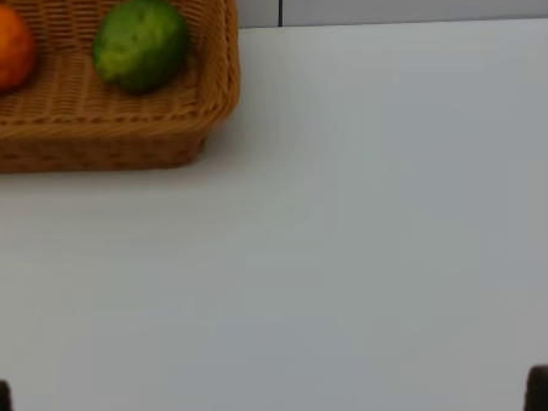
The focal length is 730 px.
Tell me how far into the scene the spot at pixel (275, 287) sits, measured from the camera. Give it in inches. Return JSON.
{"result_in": 18.6}
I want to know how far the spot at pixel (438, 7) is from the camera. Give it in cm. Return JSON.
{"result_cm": 69.7}
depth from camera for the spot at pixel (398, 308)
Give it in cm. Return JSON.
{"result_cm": 46.3}
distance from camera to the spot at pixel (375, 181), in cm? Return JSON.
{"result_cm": 54.8}
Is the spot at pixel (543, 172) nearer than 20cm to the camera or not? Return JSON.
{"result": false}
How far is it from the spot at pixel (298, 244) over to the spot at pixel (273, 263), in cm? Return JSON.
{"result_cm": 2.5}
